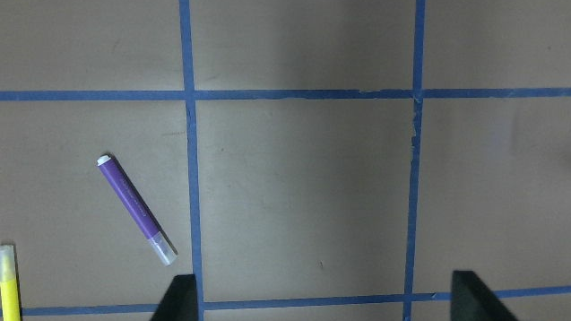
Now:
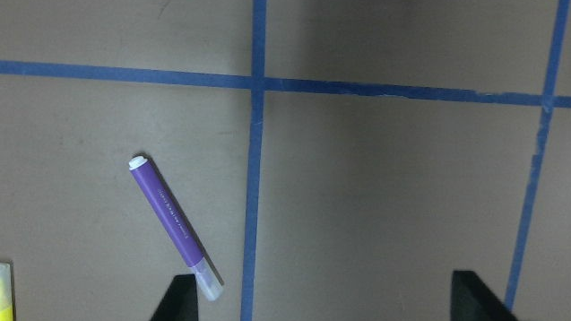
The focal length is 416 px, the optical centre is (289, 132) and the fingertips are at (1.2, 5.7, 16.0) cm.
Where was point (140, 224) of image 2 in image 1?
[109, 208]
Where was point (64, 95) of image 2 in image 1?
[47, 113]
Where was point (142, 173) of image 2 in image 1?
[108, 168]
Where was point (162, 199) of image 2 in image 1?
[124, 187]
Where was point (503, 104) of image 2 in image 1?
[382, 98]
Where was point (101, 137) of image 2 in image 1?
[76, 143]
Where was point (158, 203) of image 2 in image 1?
[121, 190]
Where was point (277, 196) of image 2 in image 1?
[213, 181]
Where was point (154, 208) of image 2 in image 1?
[118, 194]
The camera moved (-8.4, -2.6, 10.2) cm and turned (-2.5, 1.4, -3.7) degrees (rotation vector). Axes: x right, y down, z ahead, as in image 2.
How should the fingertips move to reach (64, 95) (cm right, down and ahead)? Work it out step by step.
Match in image 1: (47, 113)
Lens distortion: small
With the camera's turn undone = (47, 113) rotated by (2.5, -1.4, 3.7) degrees = (35, 78)
Disparity in x = 35 - 64 = -29 px
Pixels from centre = 35 - 289 = -254 px
Depth = (focal length * move right - pixels from centre * move ahead) / disparity = (416 * (-8.4) - (-254) * 10.2) / (-29) = (-3494.4 - (-2590.8)) / (-29) = -903.6 / (-29) = 31.2 cm
Right of the camera = (x - centre x) * depth / focal length = (64 - 289) * 31.2 / 416 = -16.9 cm
Down from the camera = (y - centre y) * depth / focal length = (95 - 132) * 31.2 / 416 = -2.8 cm
Offset = (right, down, depth) - fingertips = (-16.9, -2.8, 31.2) - (1.2, 5.7, 16.0) = (-18.1, -8.5, 15.2) cm
Would closing now pinch that exact spot? no
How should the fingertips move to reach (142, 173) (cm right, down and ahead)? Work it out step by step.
Match in image 1: (108, 168)
Lens distortion: small
With the camera's turn undone = (108, 168) rotated by (2.5, -1.4, 3.7) degrees = (95, 138)
Disparity in x = 95 - 142 = -47 px
Pixels from centre = 95 - 289 = -194 px
Depth = (focal length * move right - pixels from centre * move ahead) / disparity = (416 * (-8.4) - (-194) * 10.2) / (-47) = (-3494.4 - (-1978.8)) / (-47) = -1515.6 / (-47) = 32.2 cm
Right of the camera = (x - centre x) * depth / focal length = (142 - 289) * 32.2 / 416 = -11.4 cm
Down from the camera = (y - centre y) * depth / focal length = (173 - 132) * 32.2 / 416 = 3.2 cm
Offset = (right, down, depth) - fingertips = (-11.4, 3.2, 32.2) - (1.2, 5.7, 16.0) = (-12.6, -2.5, 16.2) cm
Would closing now pinch that exact spot? no
